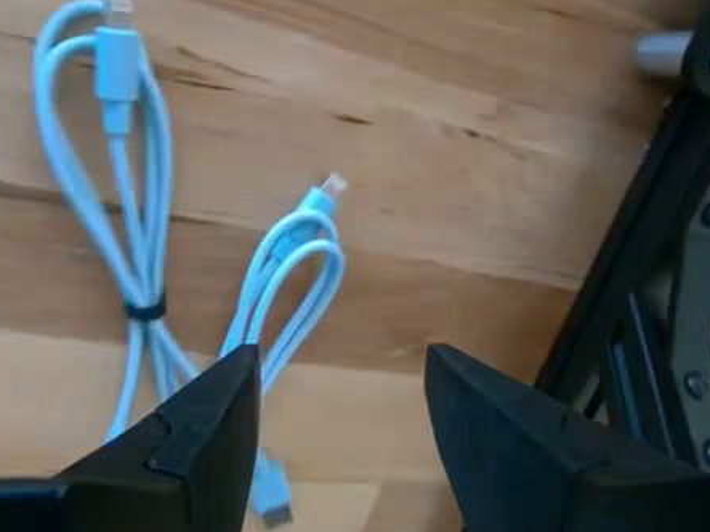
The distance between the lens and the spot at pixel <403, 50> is 6.1 inches.
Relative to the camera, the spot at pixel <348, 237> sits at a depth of 6.8 inches.
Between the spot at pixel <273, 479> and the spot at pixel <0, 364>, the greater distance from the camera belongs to the spot at pixel <273, 479>.
